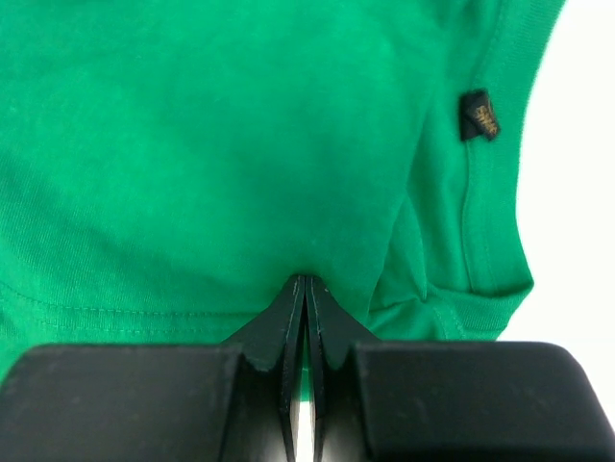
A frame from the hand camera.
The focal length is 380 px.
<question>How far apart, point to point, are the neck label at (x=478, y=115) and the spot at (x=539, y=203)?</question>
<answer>Roughly 2.1 inches</answer>
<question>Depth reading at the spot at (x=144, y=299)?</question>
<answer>Roughly 5.3 inches</answer>
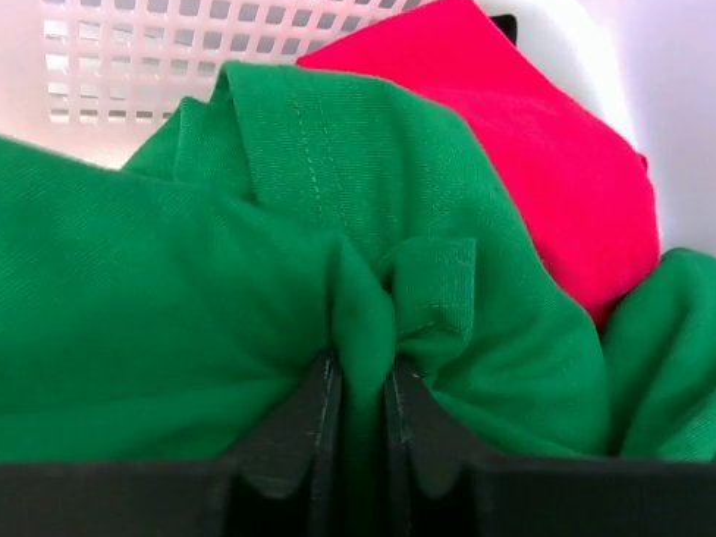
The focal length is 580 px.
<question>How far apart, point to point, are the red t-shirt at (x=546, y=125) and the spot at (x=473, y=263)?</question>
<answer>Roughly 2.6 inches</answer>
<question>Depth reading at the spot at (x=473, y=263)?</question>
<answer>Roughly 4.9 inches</answer>
